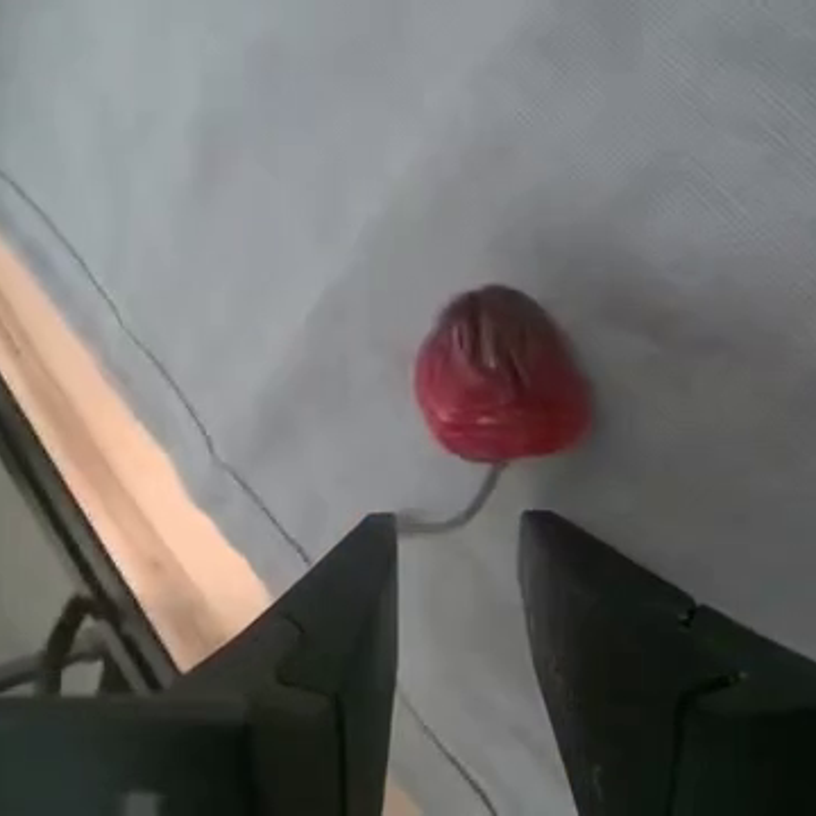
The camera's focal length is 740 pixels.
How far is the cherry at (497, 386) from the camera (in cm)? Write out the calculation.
Actual size ≈ 2.3 cm
Edges: (455, 301), (533, 457)
Size in pixels = √((533 - 455)² + (457 - 301)²) = 174 px
Depth = focal length · actual size / size in pixels = 740 · 2.3 / 174 = 9.8 cm
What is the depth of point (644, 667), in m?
0.065
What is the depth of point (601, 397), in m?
0.102
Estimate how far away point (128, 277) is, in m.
0.161
